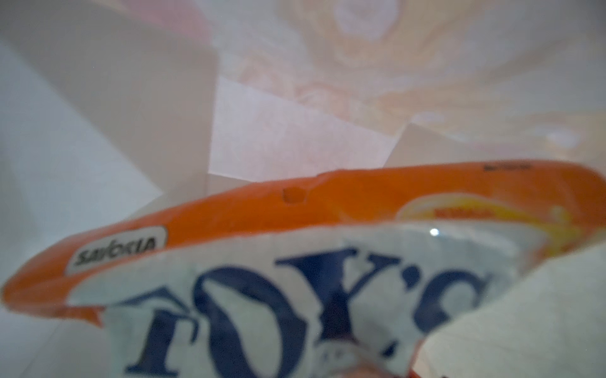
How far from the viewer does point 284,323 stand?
0.058 metres

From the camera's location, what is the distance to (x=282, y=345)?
0.057 m

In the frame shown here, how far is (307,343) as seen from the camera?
58 mm

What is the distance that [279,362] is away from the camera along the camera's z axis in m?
0.056
